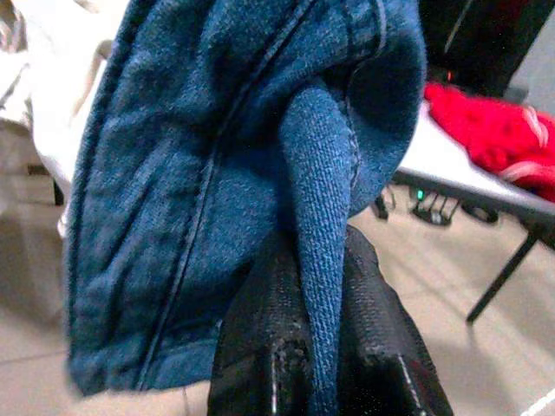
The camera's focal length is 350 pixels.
Prompt: Estimate depth: point (302, 359).
Response: I'd say 0.056 m.

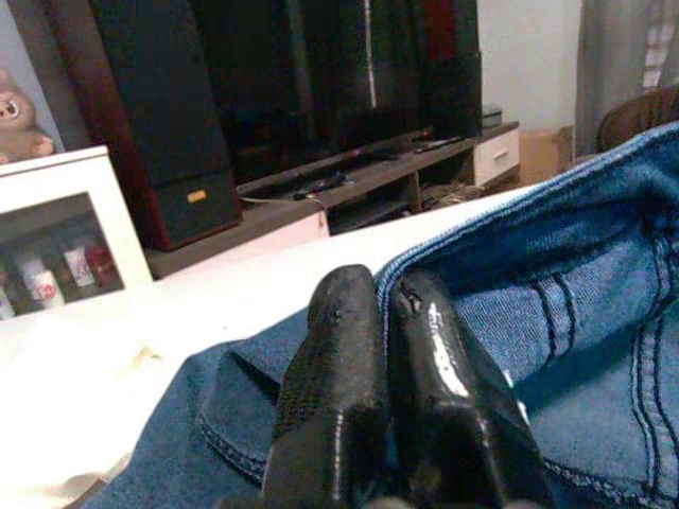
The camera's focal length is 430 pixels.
Prompt: Estimate depth: point (321, 395).
Response: I'd say 0.061 m.

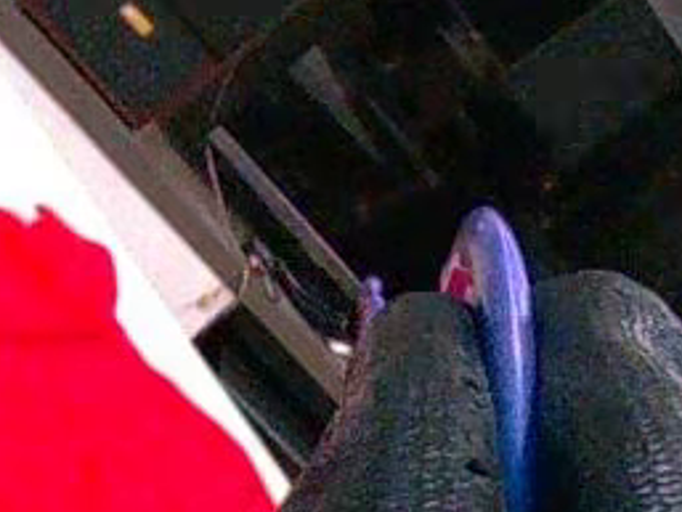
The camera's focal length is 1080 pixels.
Prompt: Estimate depth: point (547, 433).
Response: I'd say 0.072 m.

